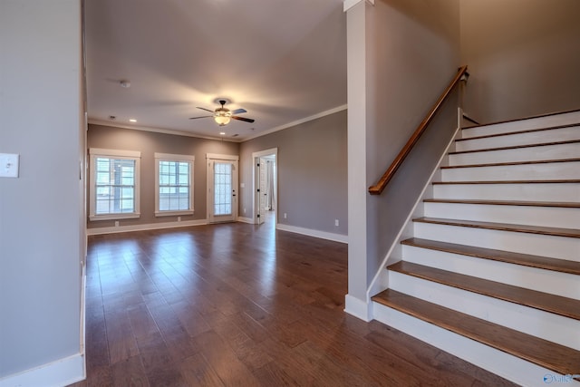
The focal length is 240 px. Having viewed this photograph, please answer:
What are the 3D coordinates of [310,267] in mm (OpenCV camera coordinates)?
(268, 976, 3203)

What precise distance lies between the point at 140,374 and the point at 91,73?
3.76 m

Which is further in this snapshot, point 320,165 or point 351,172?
point 320,165

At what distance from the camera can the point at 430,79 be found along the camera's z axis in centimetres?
272

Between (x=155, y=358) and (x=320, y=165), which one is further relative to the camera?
(x=320, y=165)

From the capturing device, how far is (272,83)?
372 cm

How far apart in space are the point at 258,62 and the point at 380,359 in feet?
10.8

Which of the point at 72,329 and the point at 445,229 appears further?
the point at 445,229

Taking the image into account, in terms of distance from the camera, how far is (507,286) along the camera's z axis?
1.61m

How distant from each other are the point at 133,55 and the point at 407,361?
13.1 ft

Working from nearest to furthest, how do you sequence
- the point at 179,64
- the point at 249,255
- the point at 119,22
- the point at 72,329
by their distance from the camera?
the point at 72,329 < the point at 119,22 < the point at 179,64 < the point at 249,255

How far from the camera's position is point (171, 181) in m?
6.59

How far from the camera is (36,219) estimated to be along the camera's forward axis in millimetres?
1241

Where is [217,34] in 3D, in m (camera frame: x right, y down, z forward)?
(-0.76, -1.67, 2.57)

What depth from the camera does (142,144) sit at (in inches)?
243

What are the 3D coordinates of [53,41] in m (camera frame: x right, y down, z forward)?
(-1.24, -0.80, 1.27)

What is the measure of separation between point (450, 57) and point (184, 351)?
416 centimetres

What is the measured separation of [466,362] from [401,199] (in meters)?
1.25

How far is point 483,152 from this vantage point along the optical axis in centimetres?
267

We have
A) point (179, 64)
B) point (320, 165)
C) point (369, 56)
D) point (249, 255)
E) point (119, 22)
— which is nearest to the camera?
point (369, 56)

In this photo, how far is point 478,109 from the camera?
4.04 meters

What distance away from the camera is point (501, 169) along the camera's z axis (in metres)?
2.39

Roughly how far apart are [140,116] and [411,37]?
5.32 meters
